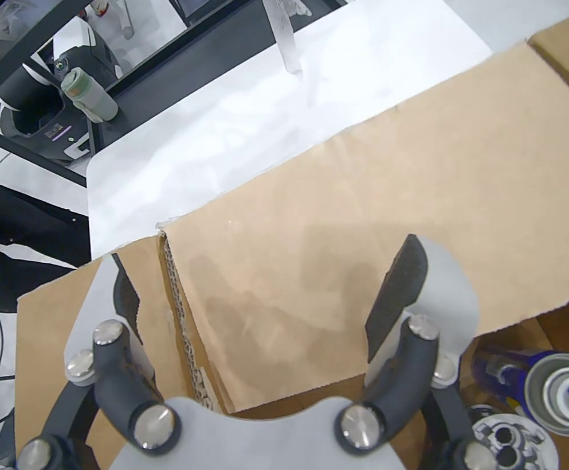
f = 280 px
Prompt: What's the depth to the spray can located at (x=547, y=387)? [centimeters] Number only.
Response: 14.6

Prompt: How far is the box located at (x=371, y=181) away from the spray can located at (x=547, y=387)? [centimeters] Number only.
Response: 14.4

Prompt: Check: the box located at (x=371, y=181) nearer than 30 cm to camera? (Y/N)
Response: Y.

